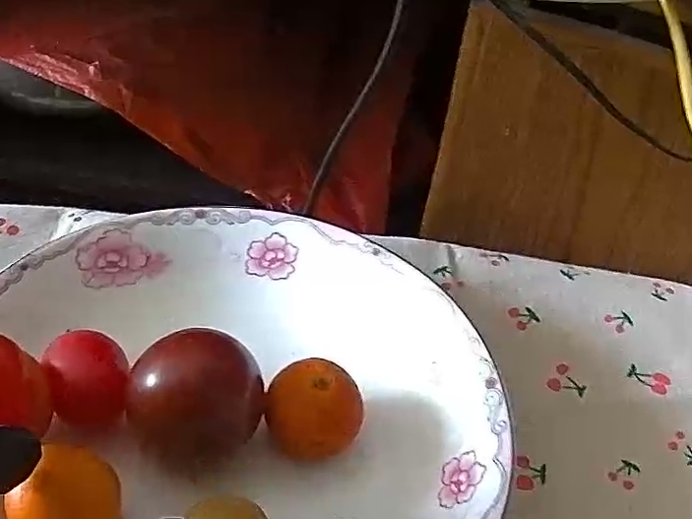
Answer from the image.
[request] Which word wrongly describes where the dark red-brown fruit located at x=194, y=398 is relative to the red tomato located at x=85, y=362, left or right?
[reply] Left.
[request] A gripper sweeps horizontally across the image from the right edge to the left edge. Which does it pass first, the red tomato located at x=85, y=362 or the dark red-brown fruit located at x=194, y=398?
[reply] The dark red-brown fruit.
